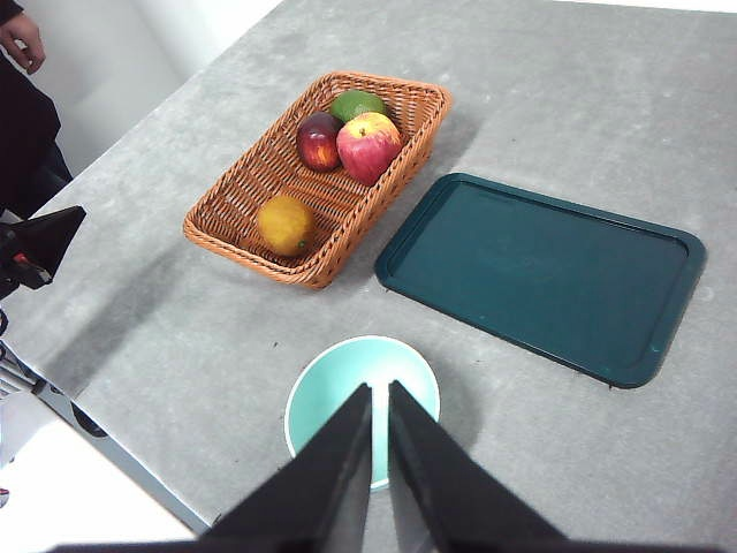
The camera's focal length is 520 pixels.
foreground pick, the person vs point (500,436):
Point (500,436).
point-to-point distance the green fruit at (356,103)–point (549,364):
36.8 centimetres.
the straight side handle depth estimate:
No straight side handle visible.
plate pixel:
(541,271)
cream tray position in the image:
Not in this picture.
